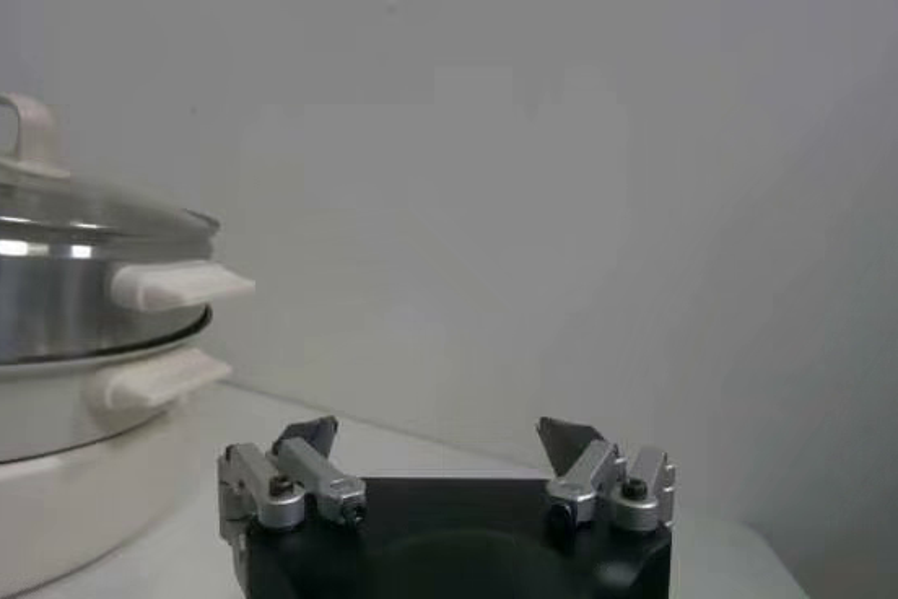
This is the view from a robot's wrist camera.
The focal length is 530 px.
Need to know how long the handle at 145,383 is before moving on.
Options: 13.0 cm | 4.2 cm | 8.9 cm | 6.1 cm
8.9 cm
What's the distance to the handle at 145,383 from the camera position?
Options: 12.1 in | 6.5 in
12.1 in
